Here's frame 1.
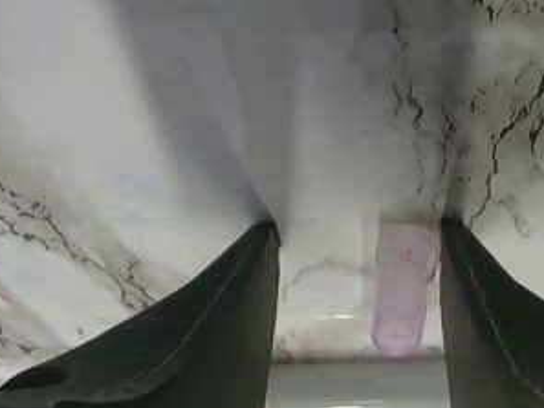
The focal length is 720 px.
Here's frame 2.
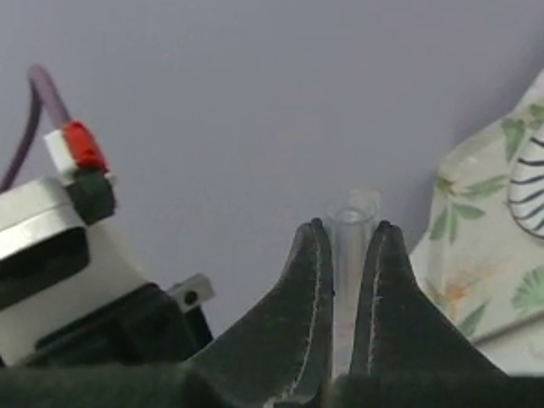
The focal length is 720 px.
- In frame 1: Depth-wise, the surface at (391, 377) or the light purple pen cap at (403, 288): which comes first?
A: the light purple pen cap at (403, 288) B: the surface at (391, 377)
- A
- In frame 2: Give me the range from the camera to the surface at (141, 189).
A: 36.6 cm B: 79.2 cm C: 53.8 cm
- B
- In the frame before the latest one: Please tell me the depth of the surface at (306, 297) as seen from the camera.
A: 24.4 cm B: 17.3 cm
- B
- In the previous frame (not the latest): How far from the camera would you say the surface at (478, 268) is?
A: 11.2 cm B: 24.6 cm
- A
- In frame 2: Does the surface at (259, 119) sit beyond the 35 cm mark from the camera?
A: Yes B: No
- A
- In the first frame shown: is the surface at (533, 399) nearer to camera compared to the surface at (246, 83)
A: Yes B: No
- A
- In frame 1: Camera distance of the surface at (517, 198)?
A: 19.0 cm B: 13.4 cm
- B
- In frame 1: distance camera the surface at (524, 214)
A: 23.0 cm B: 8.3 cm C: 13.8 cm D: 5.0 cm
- C
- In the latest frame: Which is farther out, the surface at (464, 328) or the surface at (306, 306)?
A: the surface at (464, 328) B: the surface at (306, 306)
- A
